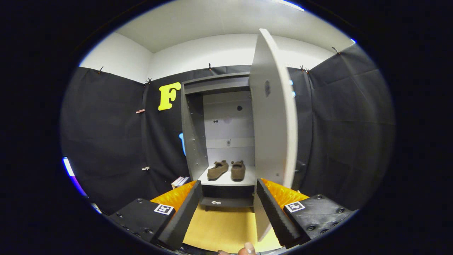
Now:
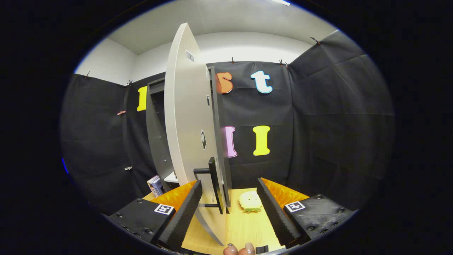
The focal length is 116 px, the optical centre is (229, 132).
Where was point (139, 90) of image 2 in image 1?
[160, 88]
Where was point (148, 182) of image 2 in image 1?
[173, 184]
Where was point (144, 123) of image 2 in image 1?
[166, 122]
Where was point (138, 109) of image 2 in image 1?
[159, 108]
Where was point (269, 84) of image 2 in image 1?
[293, 90]
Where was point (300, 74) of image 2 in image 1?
[321, 81]
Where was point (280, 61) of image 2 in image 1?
[301, 67]
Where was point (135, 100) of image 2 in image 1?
[156, 99]
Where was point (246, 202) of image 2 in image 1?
hidden
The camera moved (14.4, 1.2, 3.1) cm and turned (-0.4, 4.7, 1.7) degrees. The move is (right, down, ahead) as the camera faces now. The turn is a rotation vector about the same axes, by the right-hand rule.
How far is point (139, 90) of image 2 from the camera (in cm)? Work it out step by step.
Match in image 1: (160, 88)
Lens distortion: too large to triangulate
Depth: about 89.0 cm
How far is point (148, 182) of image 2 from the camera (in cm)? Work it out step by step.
Match in image 1: (173, 184)
Lens distortion: too large to triangulate
Depth: about 59.9 cm
